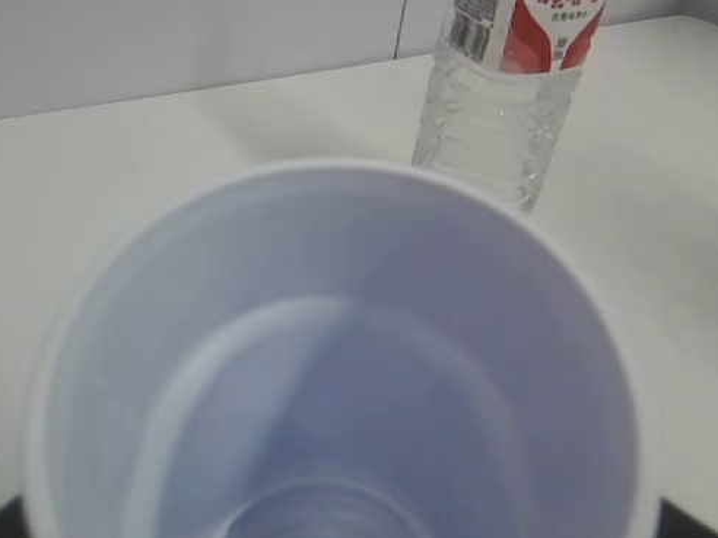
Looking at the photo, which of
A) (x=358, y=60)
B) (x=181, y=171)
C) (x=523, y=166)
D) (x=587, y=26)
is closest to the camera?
(x=587, y=26)

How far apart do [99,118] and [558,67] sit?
28.1cm

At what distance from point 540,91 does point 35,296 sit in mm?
246

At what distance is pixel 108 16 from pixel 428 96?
20.9cm

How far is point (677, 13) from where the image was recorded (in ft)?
2.506

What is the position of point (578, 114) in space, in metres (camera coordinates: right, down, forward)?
(0.162, -0.115, 0.544)

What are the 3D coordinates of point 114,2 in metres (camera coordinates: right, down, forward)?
(-0.147, -0.161, 0.427)

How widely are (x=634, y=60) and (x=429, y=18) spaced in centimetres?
19.2

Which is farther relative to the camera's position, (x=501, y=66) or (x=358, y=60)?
(x=358, y=60)

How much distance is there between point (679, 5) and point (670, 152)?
1.057ft

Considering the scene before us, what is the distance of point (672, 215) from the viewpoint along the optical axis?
45.4 centimetres

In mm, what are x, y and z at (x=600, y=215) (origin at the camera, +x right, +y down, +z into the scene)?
(145, -33, 444)

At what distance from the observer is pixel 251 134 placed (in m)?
0.457

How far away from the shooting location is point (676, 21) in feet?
2.406

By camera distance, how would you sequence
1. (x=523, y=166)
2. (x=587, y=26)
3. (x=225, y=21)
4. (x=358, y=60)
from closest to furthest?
(x=587, y=26) < (x=523, y=166) < (x=225, y=21) < (x=358, y=60)

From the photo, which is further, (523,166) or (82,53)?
(82,53)

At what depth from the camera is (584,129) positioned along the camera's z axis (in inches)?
20.75

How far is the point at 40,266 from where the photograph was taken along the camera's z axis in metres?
0.338

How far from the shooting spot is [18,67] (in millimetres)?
417

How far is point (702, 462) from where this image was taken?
308 mm

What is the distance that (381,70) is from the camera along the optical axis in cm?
55.7

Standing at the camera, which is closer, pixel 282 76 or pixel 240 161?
pixel 240 161

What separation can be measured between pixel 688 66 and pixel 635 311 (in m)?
0.363
